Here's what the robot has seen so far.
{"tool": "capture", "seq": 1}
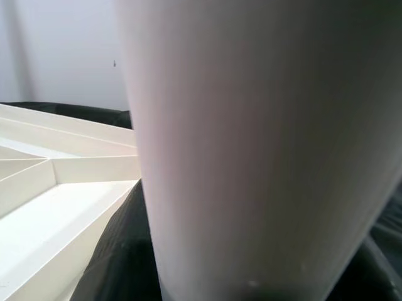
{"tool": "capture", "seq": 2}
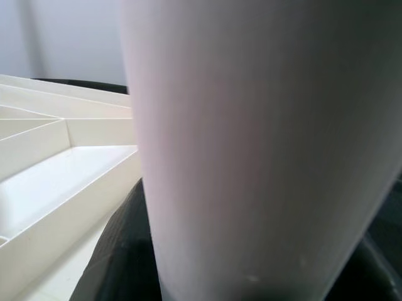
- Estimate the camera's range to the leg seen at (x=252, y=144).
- 1.8 in.
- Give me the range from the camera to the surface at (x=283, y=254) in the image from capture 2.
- 2.1 in.
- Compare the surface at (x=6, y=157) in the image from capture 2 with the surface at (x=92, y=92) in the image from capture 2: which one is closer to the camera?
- The surface at (x=6, y=157) in the image from capture 2.
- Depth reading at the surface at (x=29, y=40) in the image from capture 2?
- 22.5 in.
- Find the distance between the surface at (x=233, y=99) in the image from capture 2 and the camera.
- 1.7 in.
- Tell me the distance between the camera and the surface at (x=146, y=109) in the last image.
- 2.0 in.
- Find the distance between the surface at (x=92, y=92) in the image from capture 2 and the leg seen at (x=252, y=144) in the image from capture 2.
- 14.8 in.
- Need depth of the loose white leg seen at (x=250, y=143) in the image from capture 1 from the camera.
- 1.8 in.
